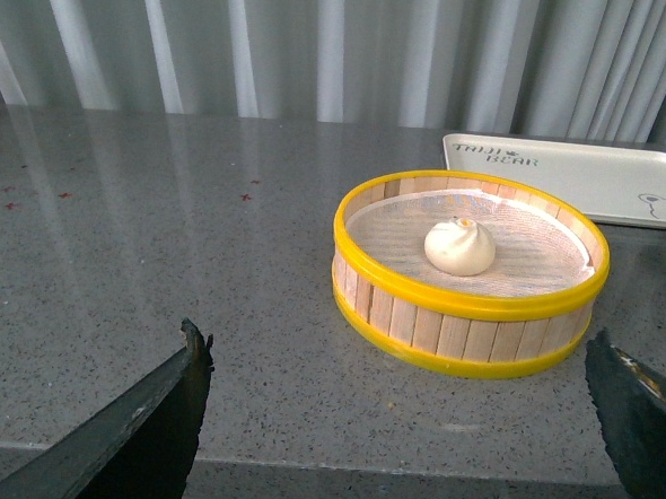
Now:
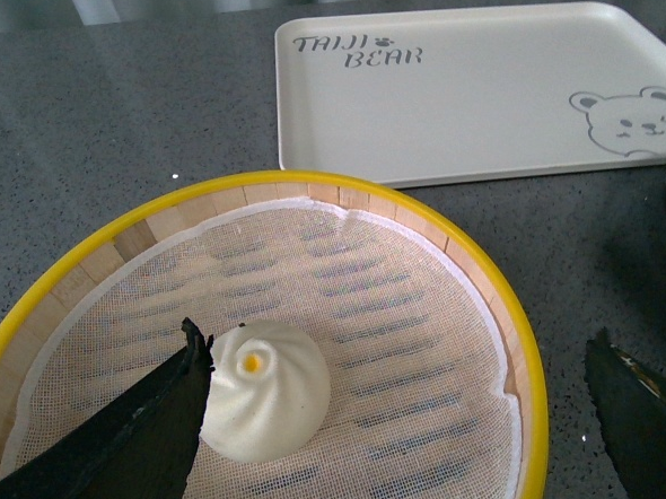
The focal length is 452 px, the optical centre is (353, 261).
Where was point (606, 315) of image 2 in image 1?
[652, 285]
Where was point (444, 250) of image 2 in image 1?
[556, 217]
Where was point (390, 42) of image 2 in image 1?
[516, 154]
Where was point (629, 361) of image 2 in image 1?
on the gripper
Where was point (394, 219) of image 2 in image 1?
[528, 203]
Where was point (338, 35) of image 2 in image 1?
[481, 146]
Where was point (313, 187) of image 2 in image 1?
[484, 184]
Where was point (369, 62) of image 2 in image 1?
[502, 161]
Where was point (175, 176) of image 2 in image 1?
hidden
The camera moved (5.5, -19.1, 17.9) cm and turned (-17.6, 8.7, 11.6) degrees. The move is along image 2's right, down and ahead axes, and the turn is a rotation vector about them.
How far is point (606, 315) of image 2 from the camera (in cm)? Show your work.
Match in image 1: (652, 285)
Lens distortion: small
Corrected for the turn = (652, 285) rotated by (17.6, -8.7, -11.6) degrees = (559, 95)
Parallax in y = 95 - 315 = -220 px
Pixels from centre = 95 - 261 = -166 px
Depth = (focal length * move down - pixels from centre * move ahead) / parallax = (452 * (-19.1) - (-166) * 17.9) / (-220) = (-8633.2 - (-2971.4)) / (-220) = -5661.8 / (-220) = 25.7 cm
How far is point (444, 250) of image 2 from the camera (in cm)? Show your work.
Match in image 1: (556, 217)
Lens distortion: small
Corrected for the turn = (556, 217) rotated by (17.6, -8.7, -11.6) degrees = (465, 39)
Parallax in y = 39 - 250 = -211 px
Pixels from centre = 39 - 261 = -222 px
Depth = (focal length * move down - pixels from centre * move ahead) / parallax = (452 * (-19.1) - (-222) * 17.9) / (-211) = (-8633.2 - (-3973.8)) / (-211) = -4659.4 / (-211) = 22.1 cm
